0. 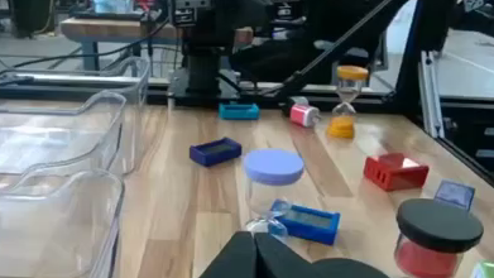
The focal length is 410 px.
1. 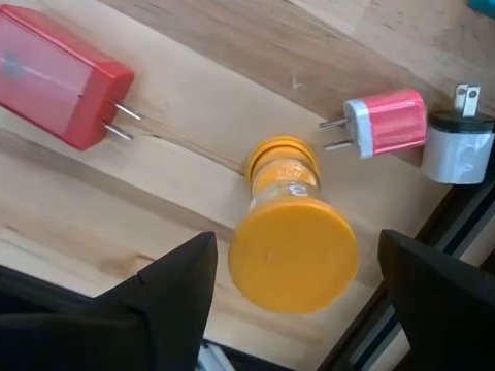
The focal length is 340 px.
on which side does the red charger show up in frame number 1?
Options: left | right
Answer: left
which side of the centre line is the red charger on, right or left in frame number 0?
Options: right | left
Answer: right
